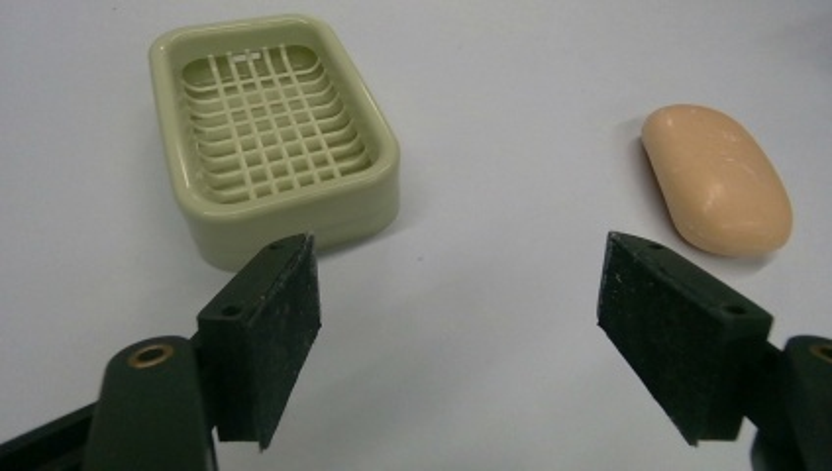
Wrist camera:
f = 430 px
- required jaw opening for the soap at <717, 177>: 54mm.
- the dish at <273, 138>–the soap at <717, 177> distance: 202mm.
